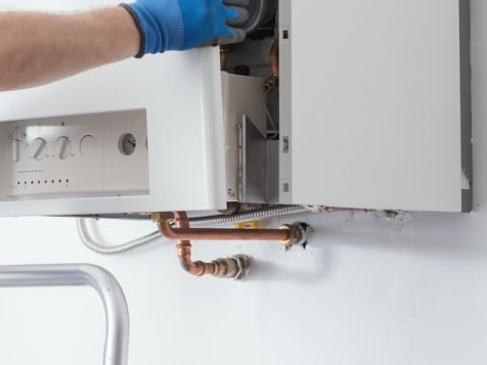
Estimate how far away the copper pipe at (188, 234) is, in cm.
225.8
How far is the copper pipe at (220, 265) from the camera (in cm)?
237.1
